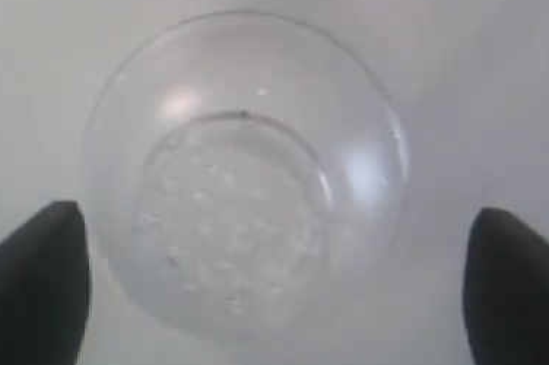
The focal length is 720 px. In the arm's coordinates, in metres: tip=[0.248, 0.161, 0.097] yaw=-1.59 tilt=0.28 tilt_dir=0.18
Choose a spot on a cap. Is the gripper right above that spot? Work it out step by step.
Cap: at (247, 174)
Where the gripper would land: (286, 177)
Gap right in the image ≈ -0.012 m
Gap up in the image ≈ 0.001 m
Image right, in the arm's axes = (cos(yaw), sin(yaw)) = (cos(-1.59), sin(-1.59)) = (-0.019, -1.000)
Image up, in the arm's axes = (-sin(yaw), cos(yaw)) = (1.000, -0.019)
Move = gap right × image right + gap up × image up = -0.012 × (-0.019, -1.000) + 0.001 × (1.000, -0.019) = (0.001, 0.012) m
New position = tip + move = (0.248, 0.161) + (0.001, 0.012) = (0.249, 0.173) m
Length of the move = √(0.001² + 0.012²) = 0.012 m
Lined up (within 0.02 m)? 0.012 < 0.02, so yes
